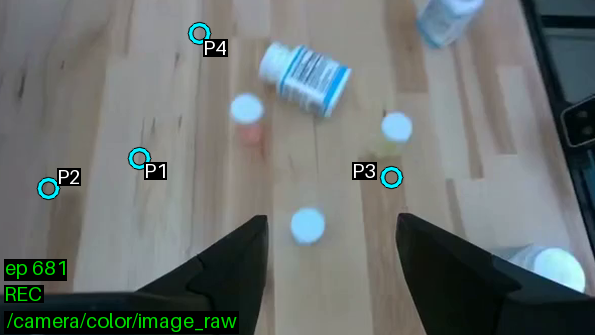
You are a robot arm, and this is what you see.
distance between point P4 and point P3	266 millimeters
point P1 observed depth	324 millimeters
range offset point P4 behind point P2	63 millimeters
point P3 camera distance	333 millimeters
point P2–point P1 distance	86 millimeters
